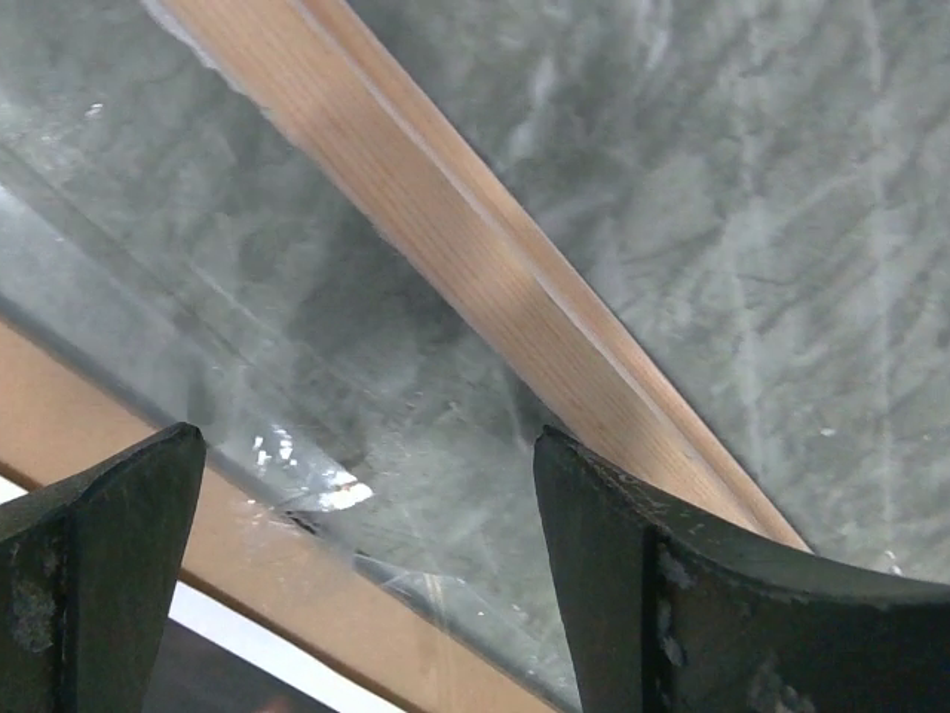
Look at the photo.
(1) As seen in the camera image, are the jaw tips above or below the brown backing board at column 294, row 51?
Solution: In the camera image, the jaw tips are below the brown backing board at column 294, row 51.
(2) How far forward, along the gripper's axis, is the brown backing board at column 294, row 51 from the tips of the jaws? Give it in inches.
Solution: Approximately 1.5 in.
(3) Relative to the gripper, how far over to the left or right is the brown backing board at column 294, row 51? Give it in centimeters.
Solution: It's 1.2 cm left.
